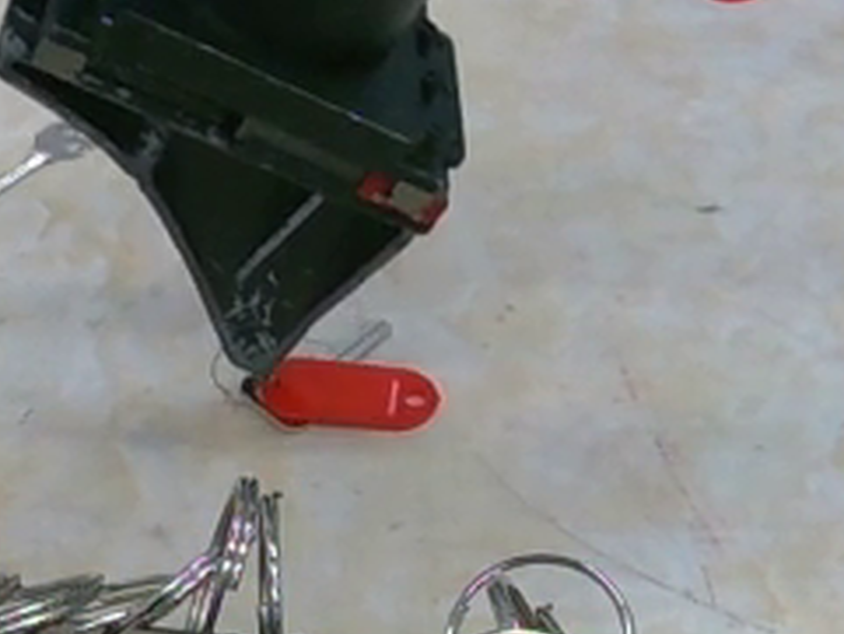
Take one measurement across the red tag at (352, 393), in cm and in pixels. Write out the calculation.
Actual size ~ 5.2 cm
Edges: (250, 389), (439, 398)
Size in pixels = sqrt((439 - 250)**2 + (398 - 389)**2) = 189 px
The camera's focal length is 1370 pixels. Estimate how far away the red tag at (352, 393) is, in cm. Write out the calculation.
Depth = focal length * actual size / size in pixels = 1370 * 5.2 / 189 = 37.7 cm
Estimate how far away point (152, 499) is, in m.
0.36
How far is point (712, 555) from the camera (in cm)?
32.3
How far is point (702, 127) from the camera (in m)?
0.45
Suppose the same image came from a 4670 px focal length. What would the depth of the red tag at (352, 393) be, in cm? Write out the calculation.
Depth = focal length * actual size / size in pixels = 4670 * 5.2 / 189 = 128.5 cm
